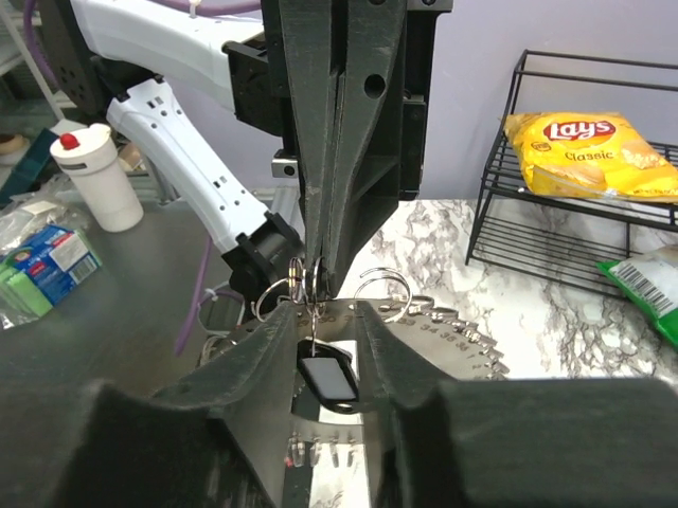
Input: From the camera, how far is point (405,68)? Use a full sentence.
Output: The distance from the camera to point (405,68) is 183 millimeters.
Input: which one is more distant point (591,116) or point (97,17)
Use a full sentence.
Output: Measured from the camera, the farther of point (591,116) and point (97,17) is point (591,116).
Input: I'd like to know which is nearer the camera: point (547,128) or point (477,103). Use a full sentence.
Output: Comparing point (547,128) and point (477,103), the smaller distance from the camera belongs to point (547,128).
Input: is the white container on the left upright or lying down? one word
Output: Upright
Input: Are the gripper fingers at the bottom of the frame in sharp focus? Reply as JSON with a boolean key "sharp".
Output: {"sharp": false}
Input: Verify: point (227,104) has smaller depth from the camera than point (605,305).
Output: Yep.
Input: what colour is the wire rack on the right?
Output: The wire rack is black.
